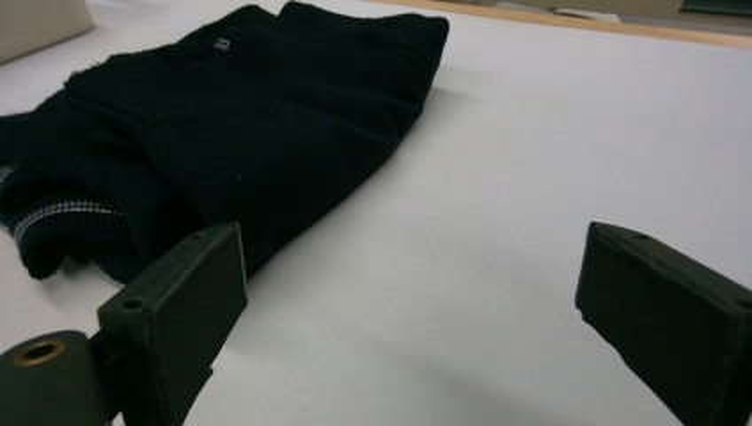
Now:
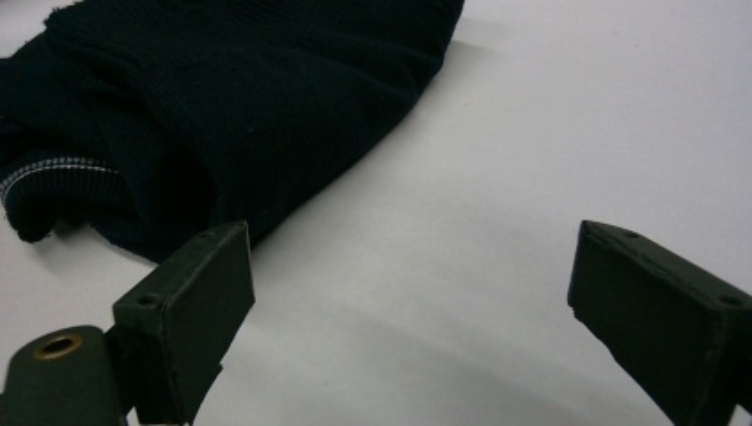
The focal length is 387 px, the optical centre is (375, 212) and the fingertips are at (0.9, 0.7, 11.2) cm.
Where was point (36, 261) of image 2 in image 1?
[43, 297]
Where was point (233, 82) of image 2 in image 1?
[226, 133]
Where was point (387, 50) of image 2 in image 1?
[369, 100]
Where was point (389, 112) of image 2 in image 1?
[371, 156]
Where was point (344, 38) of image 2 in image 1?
[330, 90]
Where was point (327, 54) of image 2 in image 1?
[313, 105]
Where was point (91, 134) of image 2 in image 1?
[99, 180]
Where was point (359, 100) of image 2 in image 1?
[342, 146]
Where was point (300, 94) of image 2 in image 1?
[287, 143]
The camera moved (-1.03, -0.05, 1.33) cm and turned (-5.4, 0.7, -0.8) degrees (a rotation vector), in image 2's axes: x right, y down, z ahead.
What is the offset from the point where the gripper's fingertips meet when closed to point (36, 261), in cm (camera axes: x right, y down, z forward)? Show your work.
In image 1: (43, 297)
Lens distortion: small
Corrected for the turn = (43, 297) rotated by (5.4, -0.7, 0.8) degrees = (39, 256)
Shift in y = 256 - 261 = -5 px, too small to triangulate
Estimated depth ~ 15.6 cm
Right of the camera = (x - centre x) * depth / focal length = (36 - 375) * 15.6 / 387 = -13.7 cm
Down from the camera = (y - centre y) * depth / focal length = (261 - 212) * 15.6 / 387 = 2.0 cm
From the fingertips = (right, down, depth) - fingertips = (-13.7, 2.0, 15.6) - (0.9, 0.7, 11.2) = (-14.6, 1.3, 4.4) cm
Would closing now pinch that exact spot? no
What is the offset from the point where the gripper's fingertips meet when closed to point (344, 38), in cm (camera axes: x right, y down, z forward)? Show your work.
In image 1: (330, 90)
Lens distortion: small
Corrected for the turn = (330, 90) rotated by (5.4, -0.7, 0.8) degrees = (326, 48)
Shift in x = 326 - 344 = -18 px
Pixels from centre = 326 - 375 = -49 px
Depth = (focal length * move right - pixels from centre * move ahead) / shift = (387 * (-1.03) - (-49) * 1.33) / (-18) = (-398.61 - (-65.17)) / (-18) = -333.44 / (-18) = 18.5 cm
Right of the camera = (x - centre x) * depth / focal length = (344 - 375) * 18.5 / 387 = -1.5 cm
Down from the camera = (y - centre y) * depth / focal length = (38 - 212) * 18.5 / 387 = -8.3 cm
From the fingertips = (right, down, depth) - fingertips = (-1.5, -8.3, 18.5) - (0.9, 0.7, 11.2) = (-2.4, -9.0, 7.3) cm
Would closing now pinch that exact spot? no
